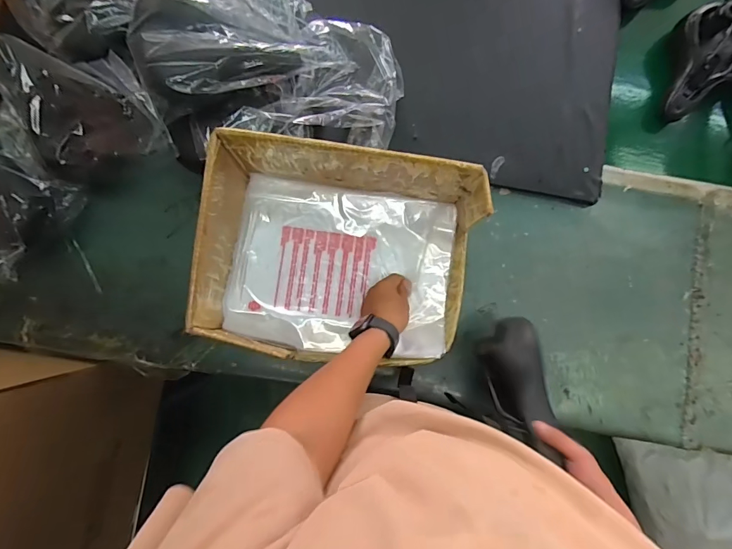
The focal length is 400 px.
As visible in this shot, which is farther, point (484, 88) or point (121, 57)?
point (484, 88)

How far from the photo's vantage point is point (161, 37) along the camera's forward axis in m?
0.62

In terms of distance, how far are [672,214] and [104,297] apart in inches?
43.87

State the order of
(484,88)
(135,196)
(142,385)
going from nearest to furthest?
(135,196)
(484,88)
(142,385)

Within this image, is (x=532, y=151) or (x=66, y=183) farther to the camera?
(x=532, y=151)

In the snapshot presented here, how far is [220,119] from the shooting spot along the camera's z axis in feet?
2.25

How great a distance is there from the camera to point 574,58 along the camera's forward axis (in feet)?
2.68

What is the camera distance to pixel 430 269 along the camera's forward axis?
0.74m

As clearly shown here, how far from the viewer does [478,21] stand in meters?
0.83

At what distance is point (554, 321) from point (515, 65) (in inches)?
20.64

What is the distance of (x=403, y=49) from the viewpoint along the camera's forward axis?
83.5 centimetres

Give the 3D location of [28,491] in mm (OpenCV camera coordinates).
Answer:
(-545, 352, 651)

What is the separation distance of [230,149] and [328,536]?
555 millimetres

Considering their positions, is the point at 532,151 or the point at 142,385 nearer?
the point at 532,151

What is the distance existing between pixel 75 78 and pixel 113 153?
0.13 metres

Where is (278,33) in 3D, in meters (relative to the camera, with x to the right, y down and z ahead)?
(-0.142, -0.393, 0.660)

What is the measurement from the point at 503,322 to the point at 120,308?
68.3 centimetres

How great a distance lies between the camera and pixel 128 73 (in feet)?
2.12

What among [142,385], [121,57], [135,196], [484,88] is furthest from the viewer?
[142,385]

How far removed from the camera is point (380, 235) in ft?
2.46

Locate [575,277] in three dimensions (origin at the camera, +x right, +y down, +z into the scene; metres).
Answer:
(0.415, 0.005, 0.790)

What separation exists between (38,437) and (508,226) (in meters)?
0.90

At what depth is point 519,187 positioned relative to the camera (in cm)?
80.4
